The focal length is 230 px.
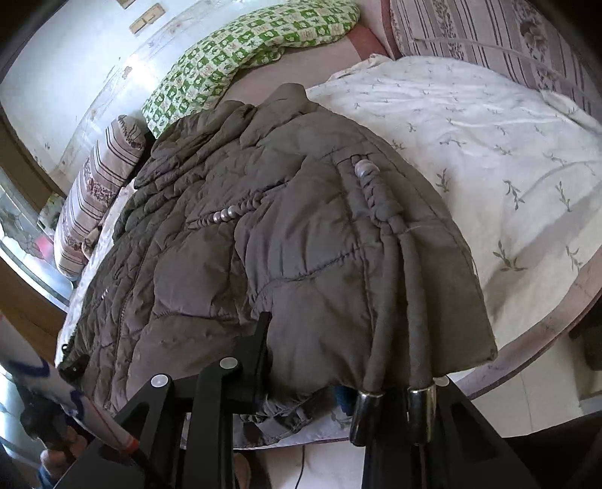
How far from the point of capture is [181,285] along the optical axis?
15.2cm

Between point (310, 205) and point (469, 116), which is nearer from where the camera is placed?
point (310, 205)

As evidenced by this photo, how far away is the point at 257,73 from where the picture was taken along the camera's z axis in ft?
1.67

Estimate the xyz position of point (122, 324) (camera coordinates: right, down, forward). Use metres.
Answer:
(-0.157, 0.058, 0.159)

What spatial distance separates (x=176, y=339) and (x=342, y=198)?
0.12 meters

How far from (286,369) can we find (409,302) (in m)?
0.05

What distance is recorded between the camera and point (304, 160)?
170mm

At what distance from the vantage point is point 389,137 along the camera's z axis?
19.5 centimetres

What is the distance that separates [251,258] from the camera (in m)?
0.14

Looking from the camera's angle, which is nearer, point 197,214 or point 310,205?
point 310,205

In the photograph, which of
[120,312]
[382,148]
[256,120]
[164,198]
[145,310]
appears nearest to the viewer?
[382,148]

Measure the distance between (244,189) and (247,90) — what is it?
571mm

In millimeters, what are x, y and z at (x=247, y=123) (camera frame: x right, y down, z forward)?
(-79, -215, 315)

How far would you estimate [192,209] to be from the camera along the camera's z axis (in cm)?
24.6

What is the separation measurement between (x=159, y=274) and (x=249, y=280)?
0.333 feet

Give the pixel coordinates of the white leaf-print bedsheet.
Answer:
(489, 132)

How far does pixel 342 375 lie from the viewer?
0.06 meters

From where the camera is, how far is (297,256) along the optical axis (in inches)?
4.03
